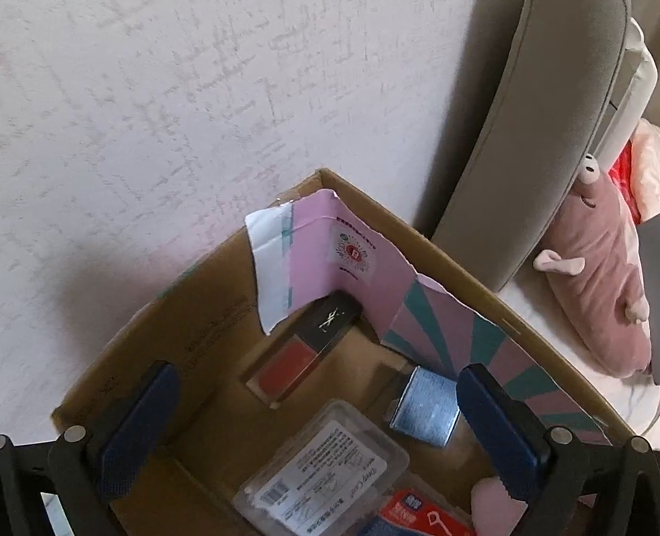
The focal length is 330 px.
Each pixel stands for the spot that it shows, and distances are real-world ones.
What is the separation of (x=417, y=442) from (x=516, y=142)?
31.2cm

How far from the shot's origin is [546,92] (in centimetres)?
23.1

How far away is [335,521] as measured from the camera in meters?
0.168

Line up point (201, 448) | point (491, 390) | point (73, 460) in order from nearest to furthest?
1. point (73, 460)
2. point (491, 390)
3. point (201, 448)

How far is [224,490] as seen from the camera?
0.603 ft

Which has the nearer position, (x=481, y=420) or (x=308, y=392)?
(x=481, y=420)

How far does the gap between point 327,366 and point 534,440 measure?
180 mm

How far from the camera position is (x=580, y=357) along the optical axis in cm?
46.2

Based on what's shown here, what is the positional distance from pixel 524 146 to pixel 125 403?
38.6 centimetres

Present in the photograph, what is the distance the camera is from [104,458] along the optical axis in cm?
5.5

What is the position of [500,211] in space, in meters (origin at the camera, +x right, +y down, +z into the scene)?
(0.218, -0.075, 0.376)

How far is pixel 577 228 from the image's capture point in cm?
38.8

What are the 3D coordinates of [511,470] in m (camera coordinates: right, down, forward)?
(0.051, 0.055, 0.067)

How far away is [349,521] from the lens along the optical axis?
16.8 cm

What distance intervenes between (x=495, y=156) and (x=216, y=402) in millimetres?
380

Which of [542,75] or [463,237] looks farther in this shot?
[463,237]

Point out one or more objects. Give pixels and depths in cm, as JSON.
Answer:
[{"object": "grey padded headboard", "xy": [560, 105], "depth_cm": 22.7}]

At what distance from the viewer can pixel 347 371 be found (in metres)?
0.231
